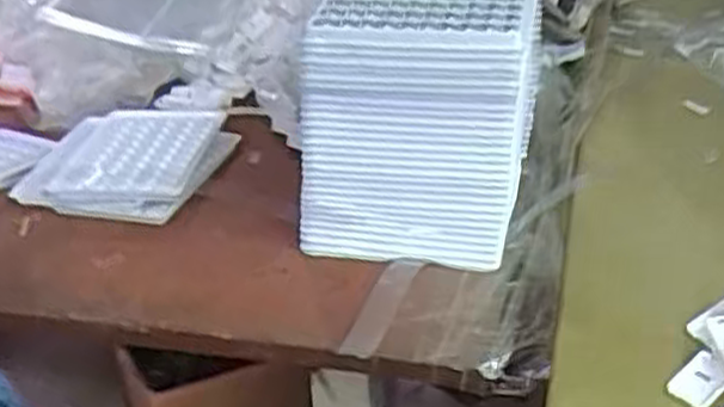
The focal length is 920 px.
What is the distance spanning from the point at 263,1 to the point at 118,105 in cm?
16.4

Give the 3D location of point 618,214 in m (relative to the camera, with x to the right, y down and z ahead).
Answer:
(0.146, 0.006, 0.516)

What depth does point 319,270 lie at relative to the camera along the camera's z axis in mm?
572

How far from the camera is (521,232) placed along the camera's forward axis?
58.1 cm

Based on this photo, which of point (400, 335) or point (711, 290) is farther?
point (400, 335)

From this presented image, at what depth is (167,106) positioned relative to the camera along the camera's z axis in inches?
30.34

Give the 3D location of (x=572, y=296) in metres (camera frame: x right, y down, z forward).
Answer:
(0.107, 0.047, 0.460)

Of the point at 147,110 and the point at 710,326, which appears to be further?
the point at 147,110

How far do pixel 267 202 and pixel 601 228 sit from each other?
9.16 inches

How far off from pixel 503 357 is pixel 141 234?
26.0 centimetres

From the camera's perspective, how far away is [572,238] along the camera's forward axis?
528mm

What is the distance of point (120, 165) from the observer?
26.37 inches

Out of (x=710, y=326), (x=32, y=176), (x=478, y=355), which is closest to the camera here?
(x=710, y=326)

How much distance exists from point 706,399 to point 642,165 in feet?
0.610

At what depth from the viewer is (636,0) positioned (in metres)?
0.851

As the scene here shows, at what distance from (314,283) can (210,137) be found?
0.197 m

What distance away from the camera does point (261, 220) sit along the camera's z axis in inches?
24.02

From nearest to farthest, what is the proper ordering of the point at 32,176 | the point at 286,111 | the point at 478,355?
the point at 478,355, the point at 32,176, the point at 286,111

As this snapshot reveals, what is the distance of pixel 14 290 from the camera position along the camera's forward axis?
57.7cm

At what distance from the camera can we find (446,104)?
52.9 centimetres

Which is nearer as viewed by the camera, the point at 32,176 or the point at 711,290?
the point at 711,290

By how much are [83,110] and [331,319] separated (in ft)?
1.073

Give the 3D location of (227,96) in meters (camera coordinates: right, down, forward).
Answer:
(-0.112, -0.090, 0.789)
